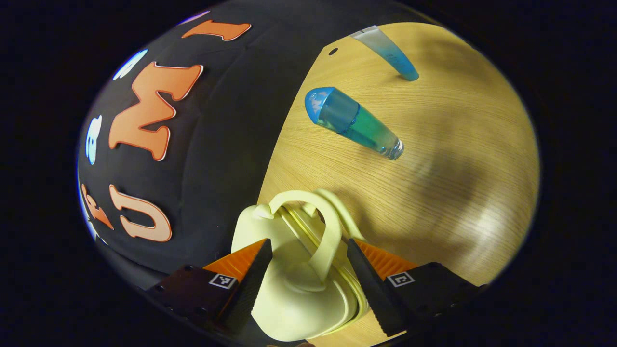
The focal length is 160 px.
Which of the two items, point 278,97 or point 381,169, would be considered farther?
point 278,97

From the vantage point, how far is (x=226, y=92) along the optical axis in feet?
1.39

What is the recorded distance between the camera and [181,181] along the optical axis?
0.43m

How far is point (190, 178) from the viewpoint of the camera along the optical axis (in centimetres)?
44.7

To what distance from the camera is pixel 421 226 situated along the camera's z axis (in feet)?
0.47

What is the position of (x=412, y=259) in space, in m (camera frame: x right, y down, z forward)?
(0.134, 0.120, 0.137)

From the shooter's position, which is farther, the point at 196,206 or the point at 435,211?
the point at 196,206

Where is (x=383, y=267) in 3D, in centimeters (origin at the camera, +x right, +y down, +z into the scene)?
(5.3, 7.2, 8.1)

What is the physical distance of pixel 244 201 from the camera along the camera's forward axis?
2.012 feet

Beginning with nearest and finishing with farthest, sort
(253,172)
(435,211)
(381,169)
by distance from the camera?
1. (435,211)
2. (381,169)
3. (253,172)

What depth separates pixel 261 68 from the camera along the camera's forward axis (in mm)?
426

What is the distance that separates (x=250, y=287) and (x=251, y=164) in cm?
55.5

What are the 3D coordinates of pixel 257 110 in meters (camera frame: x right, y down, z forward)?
(-0.191, -0.285, 0.511)

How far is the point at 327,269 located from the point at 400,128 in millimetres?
229

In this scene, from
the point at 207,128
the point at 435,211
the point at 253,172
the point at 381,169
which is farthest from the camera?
the point at 253,172

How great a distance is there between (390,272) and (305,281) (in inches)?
3.06

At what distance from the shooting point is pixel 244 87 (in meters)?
0.45

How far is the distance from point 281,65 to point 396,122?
543 millimetres

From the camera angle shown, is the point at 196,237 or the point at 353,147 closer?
the point at 353,147

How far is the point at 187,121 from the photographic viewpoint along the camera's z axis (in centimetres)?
37.5

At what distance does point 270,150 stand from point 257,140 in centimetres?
6.9

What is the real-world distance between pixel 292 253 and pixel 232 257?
0.07m

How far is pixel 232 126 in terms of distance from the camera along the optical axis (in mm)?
484
